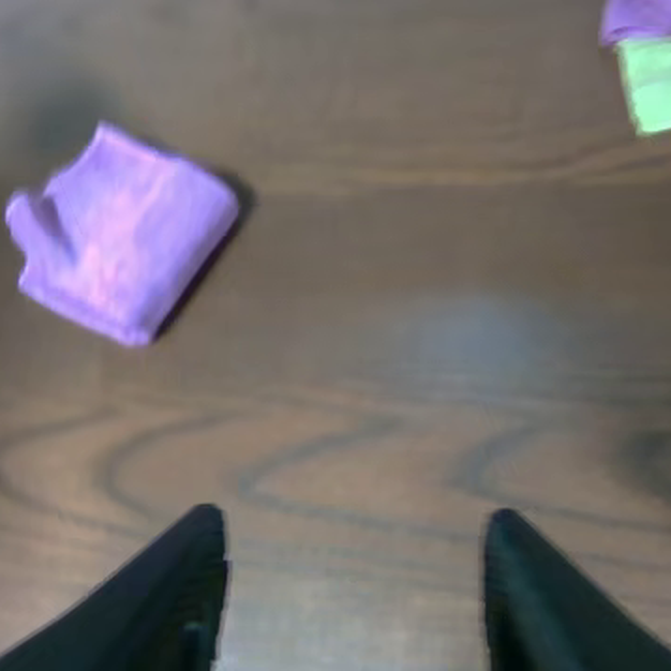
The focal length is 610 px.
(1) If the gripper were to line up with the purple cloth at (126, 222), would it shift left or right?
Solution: Left for the purple cloth at (126, 222).
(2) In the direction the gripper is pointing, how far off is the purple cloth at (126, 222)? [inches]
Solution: 14.4 in or so.
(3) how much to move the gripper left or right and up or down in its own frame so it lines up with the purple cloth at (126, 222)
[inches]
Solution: The gripper should go 6.6 in left and 1.6 in down.
